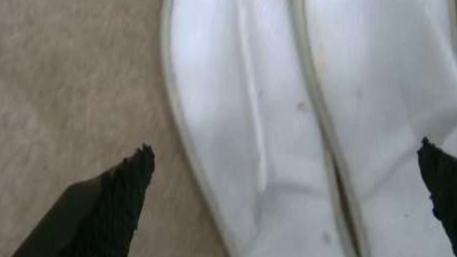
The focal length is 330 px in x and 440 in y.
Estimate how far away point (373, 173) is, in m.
0.23
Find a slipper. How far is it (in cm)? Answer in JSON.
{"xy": [246, 117], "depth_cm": 21.4}
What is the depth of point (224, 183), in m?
0.24
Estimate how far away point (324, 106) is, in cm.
23.5
